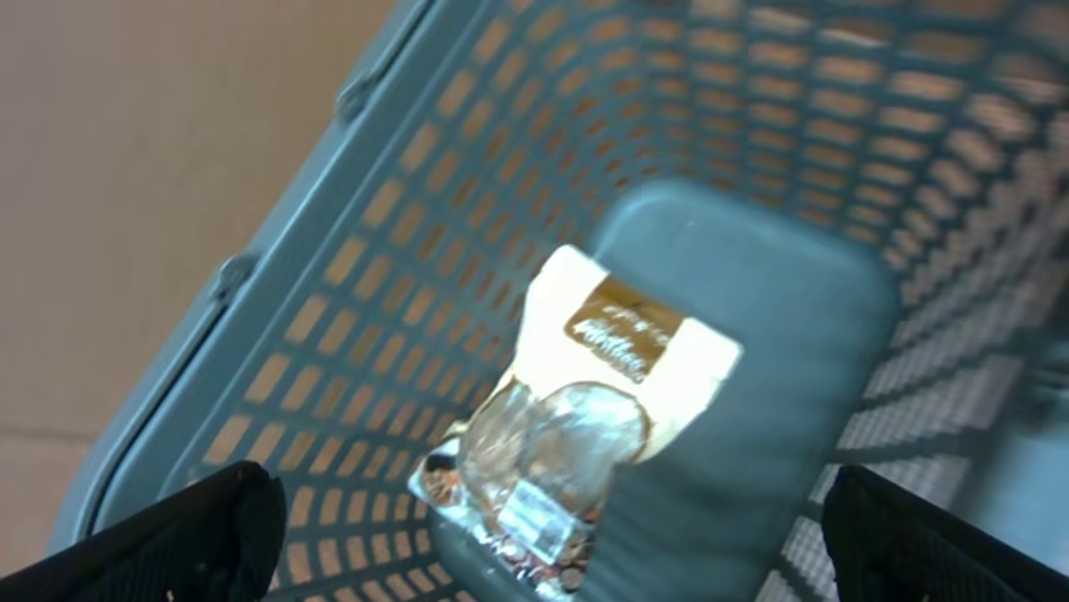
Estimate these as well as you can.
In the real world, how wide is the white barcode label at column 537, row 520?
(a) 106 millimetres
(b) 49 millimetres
b
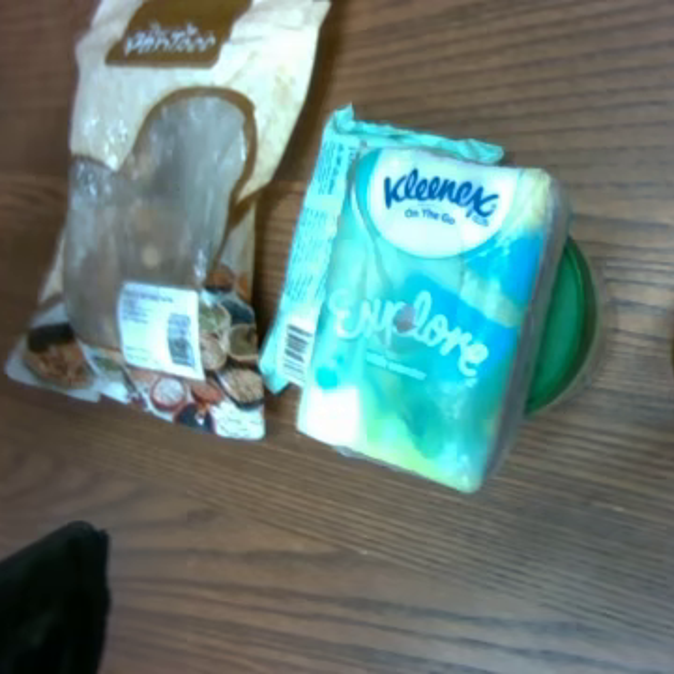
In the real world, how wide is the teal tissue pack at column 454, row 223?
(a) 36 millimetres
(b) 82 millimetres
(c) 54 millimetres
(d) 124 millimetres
c
